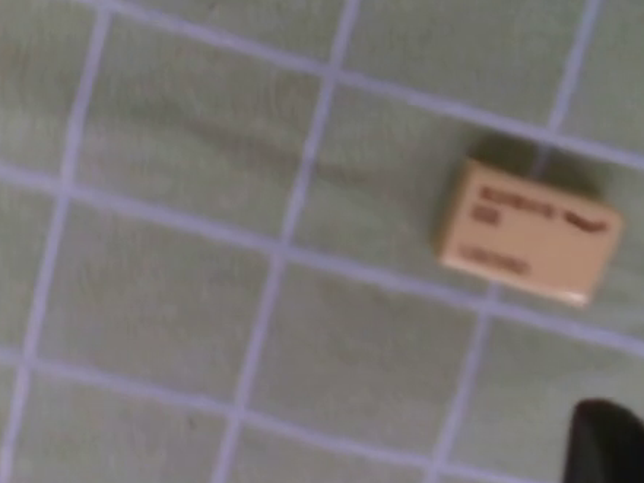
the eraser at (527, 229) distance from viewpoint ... 19 cm
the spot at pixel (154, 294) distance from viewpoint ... 20 cm
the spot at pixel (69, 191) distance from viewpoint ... 19 cm
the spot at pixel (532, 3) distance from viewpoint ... 19 cm
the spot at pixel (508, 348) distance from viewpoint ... 21 cm
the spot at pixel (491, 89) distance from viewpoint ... 19 cm
